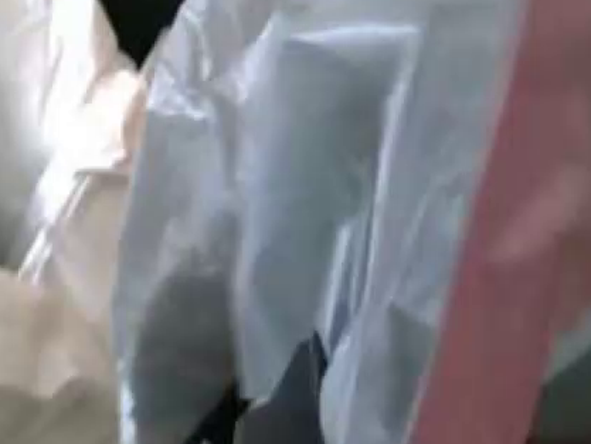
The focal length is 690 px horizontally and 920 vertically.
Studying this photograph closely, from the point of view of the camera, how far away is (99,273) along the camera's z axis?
0.640 metres

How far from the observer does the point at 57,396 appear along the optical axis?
1.567ft

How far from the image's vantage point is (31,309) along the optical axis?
49.4 centimetres

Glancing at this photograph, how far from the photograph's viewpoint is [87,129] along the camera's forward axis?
2.345ft

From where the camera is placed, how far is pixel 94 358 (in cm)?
51.6

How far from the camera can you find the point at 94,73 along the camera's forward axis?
75.3 centimetres

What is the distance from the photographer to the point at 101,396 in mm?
502

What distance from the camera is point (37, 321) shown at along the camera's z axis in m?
0.492

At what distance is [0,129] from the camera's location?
0.744 metres
